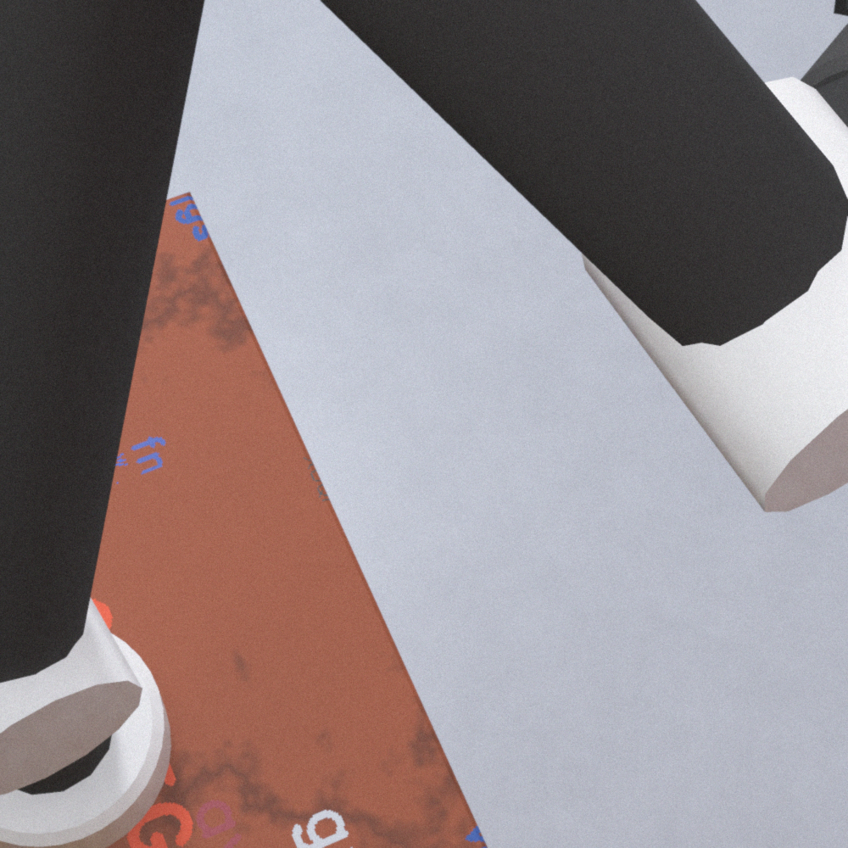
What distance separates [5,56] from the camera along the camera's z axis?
13.60 inches

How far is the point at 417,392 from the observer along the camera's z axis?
1761 millimetres

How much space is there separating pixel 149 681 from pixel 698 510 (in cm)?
106.8

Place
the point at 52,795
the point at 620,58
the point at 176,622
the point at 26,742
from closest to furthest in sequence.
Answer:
the point at 620,58, the point at 26,742, the point at 52,795, the point at 176,622

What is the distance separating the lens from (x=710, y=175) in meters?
0.364

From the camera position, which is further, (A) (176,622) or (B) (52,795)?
(A) (176,622)

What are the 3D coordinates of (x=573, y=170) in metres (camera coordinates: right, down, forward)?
(0.029, -0.049, 0.358)

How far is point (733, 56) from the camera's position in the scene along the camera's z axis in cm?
37.2

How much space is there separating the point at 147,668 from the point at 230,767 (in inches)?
2.10

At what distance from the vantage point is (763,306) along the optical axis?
1.278 ft

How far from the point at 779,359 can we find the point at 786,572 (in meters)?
1.336

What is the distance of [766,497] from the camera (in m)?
0.408

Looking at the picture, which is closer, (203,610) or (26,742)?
(26,742)

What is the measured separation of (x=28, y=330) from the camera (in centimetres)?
41.7

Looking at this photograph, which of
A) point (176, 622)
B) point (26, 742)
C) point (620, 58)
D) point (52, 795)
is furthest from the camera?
point (176, 622)

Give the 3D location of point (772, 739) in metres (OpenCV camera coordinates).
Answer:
(0.304, 0.276, 1.628)

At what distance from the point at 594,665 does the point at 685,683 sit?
0.082 meters

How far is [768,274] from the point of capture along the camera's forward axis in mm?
384

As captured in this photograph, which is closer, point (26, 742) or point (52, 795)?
point (26, 742)

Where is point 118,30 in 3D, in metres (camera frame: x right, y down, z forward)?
(-0.056, -0.072, 0.340)

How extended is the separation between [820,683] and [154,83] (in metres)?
1.384

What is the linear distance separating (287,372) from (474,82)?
4.700 feet

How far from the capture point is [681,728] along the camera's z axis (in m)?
1.630
